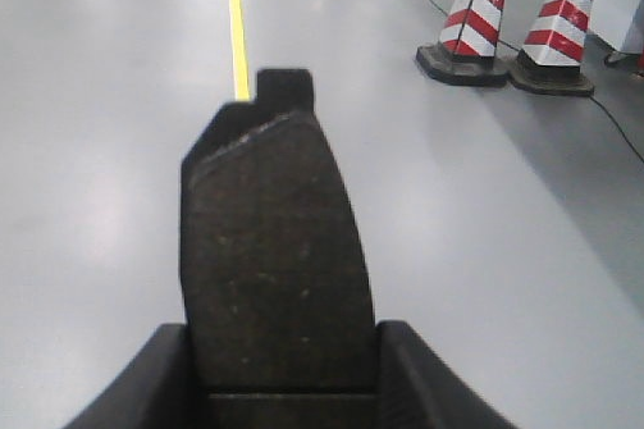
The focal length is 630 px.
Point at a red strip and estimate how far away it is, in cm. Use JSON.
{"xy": [557, 41], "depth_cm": 272.3}
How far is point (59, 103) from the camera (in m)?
2.238
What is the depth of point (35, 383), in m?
1.279
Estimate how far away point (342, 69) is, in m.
2.758
